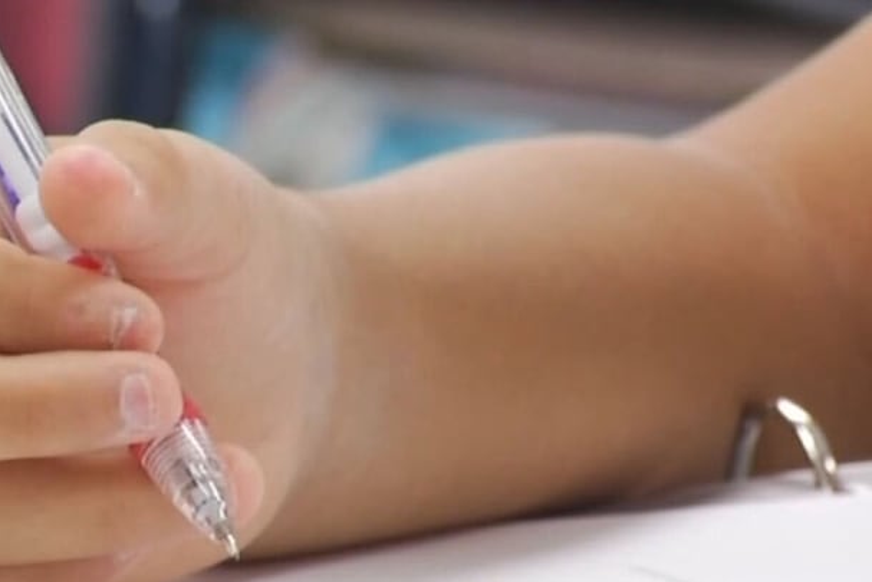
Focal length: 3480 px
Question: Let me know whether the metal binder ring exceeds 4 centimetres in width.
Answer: no

